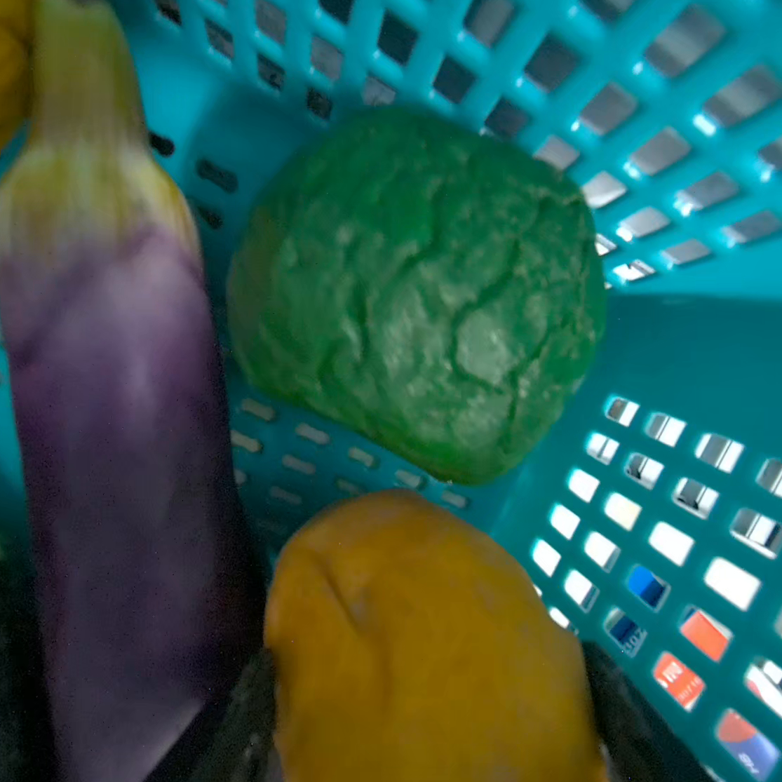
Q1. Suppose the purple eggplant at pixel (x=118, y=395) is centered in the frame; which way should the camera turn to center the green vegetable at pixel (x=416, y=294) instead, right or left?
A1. right

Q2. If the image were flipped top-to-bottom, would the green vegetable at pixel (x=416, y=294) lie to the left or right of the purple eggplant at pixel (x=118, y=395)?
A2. right

